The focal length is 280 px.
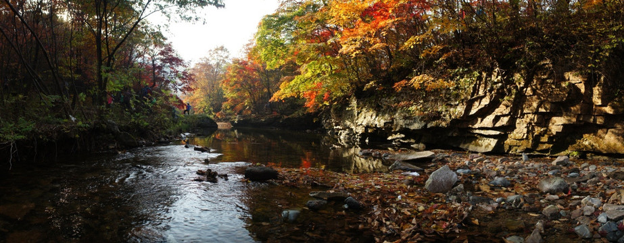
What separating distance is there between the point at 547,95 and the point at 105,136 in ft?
49.7

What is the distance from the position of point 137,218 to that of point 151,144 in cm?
986

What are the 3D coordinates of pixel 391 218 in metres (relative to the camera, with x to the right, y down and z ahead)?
(1.17, 1.43, 4.08)

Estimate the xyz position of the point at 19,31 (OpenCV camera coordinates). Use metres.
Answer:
(-12.60, -3.89, 11.93)

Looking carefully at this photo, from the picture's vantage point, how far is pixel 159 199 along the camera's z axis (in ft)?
16.7

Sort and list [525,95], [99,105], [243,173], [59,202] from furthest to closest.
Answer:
[99,105] > [525,95] > [243,173] > [59,202]

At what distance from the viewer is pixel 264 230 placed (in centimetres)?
389

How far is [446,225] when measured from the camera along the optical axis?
3783 mm

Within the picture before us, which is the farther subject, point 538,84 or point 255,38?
point 255,38

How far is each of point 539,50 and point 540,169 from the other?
4020 mm

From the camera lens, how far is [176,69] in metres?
22.8

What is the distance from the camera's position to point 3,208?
4.29m

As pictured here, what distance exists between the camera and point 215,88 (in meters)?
44.1

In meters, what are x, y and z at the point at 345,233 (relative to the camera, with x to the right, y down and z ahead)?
(0.45, 1.54, 3.77)

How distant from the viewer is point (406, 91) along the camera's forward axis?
1295cm

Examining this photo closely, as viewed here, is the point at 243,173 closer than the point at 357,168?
Yes

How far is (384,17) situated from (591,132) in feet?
24.8

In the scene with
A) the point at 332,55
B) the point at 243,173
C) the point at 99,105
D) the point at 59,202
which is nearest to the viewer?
the point at 59,202

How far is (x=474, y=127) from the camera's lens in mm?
10055

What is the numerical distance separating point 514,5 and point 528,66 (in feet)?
6.54

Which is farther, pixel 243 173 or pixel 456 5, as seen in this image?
pixel 456 5

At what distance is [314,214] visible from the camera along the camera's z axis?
4449 mm

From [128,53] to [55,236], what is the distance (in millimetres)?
21155
